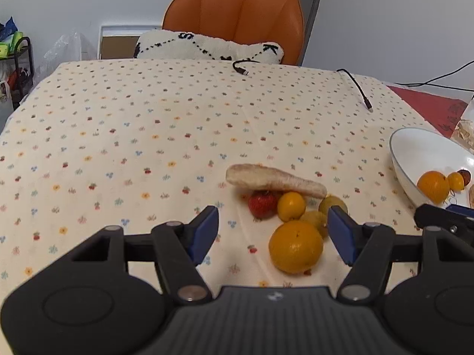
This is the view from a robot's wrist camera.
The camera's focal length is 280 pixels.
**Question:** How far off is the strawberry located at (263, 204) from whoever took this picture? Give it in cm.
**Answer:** 22.8

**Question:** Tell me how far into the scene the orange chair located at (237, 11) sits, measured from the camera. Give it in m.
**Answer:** 0.890

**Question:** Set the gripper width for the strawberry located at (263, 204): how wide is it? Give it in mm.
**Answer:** 24

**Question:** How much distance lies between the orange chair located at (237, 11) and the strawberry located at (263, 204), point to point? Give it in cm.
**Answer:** 85.0

